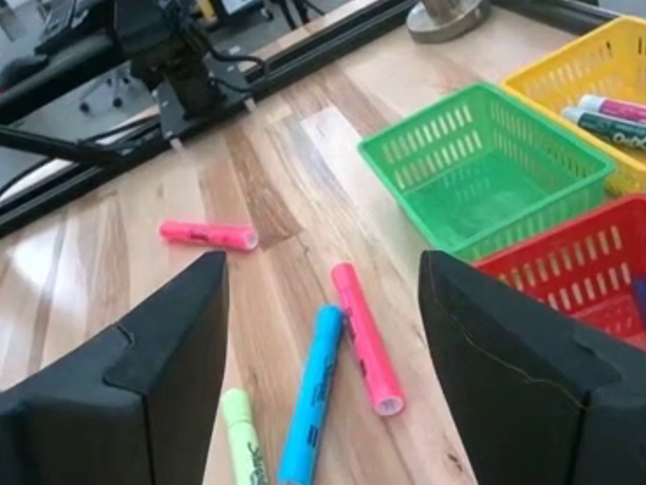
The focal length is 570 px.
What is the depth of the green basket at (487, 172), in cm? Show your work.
Actual size ~ 13.2 cm
Edges: (407, 211), (564, 129)
Size in the image = sqrt((564 - 407)**2 + (211 - 129)**2) = 177 px
Depth = focal length * actual size / size in the image = 570 * 13.2 / 177 = 42.5 cm
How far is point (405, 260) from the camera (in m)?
0.410
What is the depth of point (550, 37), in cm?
56.0
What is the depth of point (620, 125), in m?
0.395
